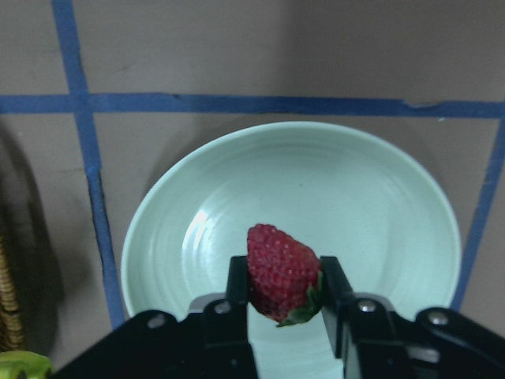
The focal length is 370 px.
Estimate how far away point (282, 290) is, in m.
0.131
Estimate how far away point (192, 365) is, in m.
0.090
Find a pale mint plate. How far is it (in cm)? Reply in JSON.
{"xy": [332, 185], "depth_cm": 21.1}
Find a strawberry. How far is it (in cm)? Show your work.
Pixel: (282, 266)
Edge pixels: (284, 232), (284, 325)
Size in pixels = 325 - 232 = 93 px
True size ≈ 3.5 cm
Distance = focal length × true size / size in pixels = 370 × 3.5 / 93 = 13.9 cm
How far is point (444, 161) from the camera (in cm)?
21.7
